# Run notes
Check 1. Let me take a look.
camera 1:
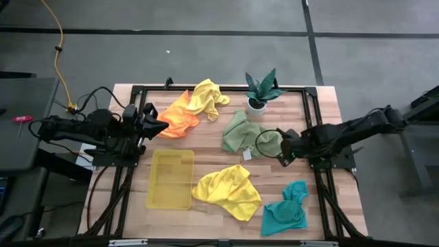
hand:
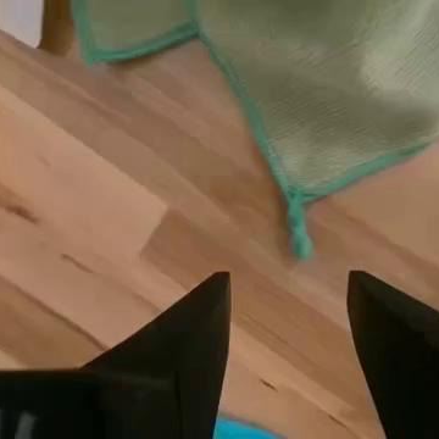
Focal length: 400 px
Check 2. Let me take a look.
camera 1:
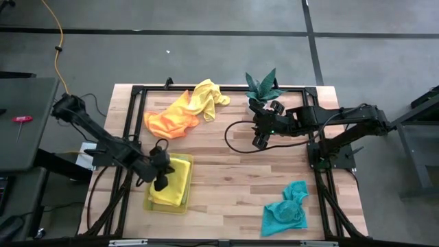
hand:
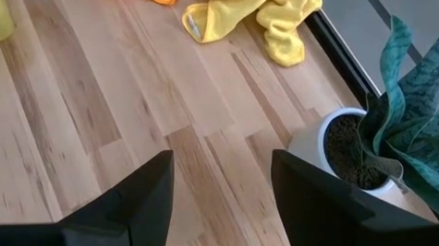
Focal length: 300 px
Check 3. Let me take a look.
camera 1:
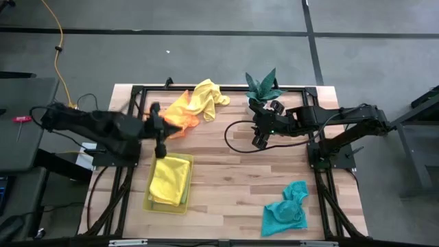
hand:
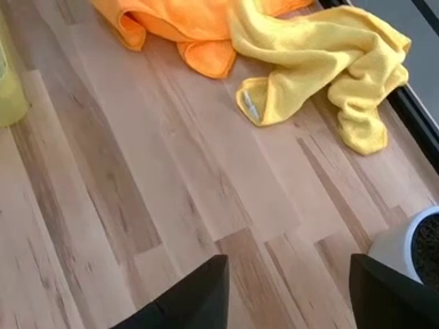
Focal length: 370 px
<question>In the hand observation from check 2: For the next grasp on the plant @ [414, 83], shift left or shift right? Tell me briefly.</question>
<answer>Right, no doubt.</answer>
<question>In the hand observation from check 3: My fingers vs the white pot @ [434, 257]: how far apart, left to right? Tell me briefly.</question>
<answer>About 14 cm to the right.</answer>
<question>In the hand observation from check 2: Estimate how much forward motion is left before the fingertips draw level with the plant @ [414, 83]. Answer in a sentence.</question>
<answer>It's 17 cm.</answer>
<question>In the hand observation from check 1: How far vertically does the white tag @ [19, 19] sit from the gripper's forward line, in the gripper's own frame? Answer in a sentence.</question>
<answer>Shift 8 cm up to line up.</answer>
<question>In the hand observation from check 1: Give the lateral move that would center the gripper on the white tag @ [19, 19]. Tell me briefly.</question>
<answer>Estimate: 13 cm to the left.</answer>
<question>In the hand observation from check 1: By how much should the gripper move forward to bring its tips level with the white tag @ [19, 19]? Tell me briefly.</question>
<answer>Estimated 12 cm.</answer>
